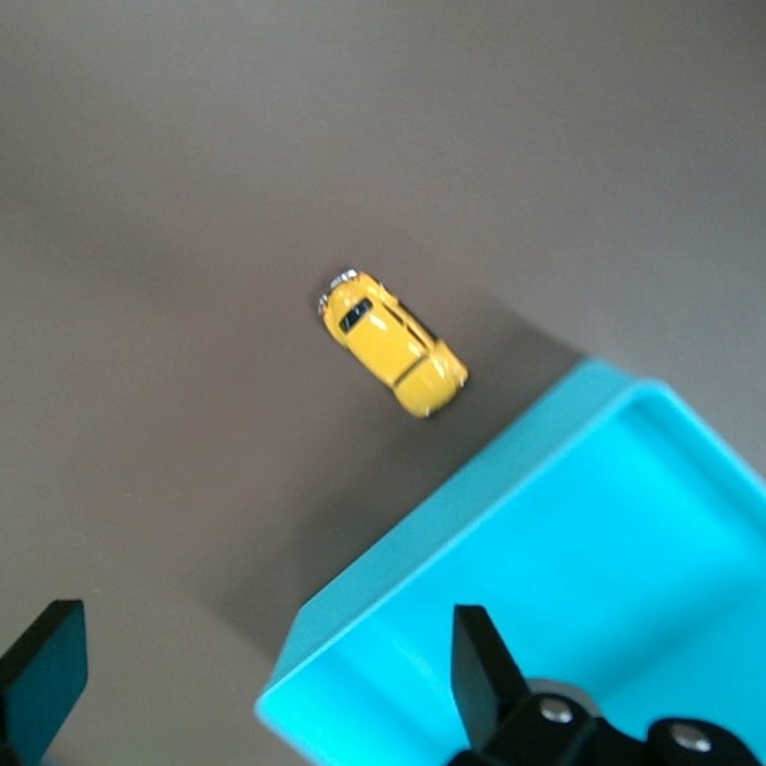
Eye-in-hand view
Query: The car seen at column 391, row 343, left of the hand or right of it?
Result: right
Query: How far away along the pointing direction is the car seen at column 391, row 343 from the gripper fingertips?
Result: approximately 0.244 m
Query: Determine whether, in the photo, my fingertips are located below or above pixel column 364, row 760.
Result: above
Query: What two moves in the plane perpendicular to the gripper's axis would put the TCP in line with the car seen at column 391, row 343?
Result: 0.061 m right / 0.062 m up
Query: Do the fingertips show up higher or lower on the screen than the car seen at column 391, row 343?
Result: lower
